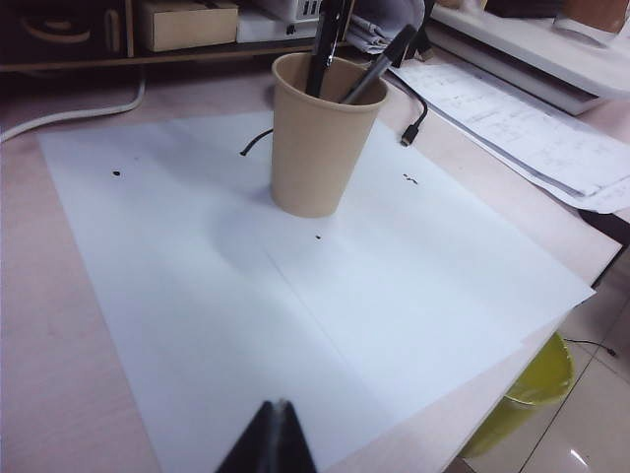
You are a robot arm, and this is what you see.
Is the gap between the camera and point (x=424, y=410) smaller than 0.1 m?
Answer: no
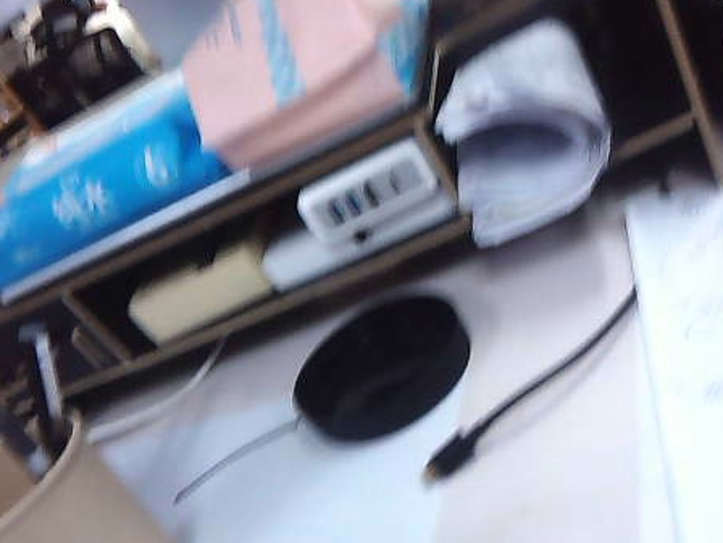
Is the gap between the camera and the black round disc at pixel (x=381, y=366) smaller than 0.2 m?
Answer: no
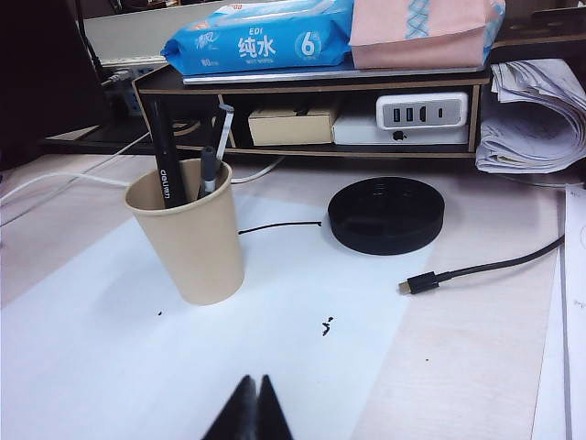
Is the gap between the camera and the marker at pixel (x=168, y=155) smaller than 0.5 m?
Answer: yes
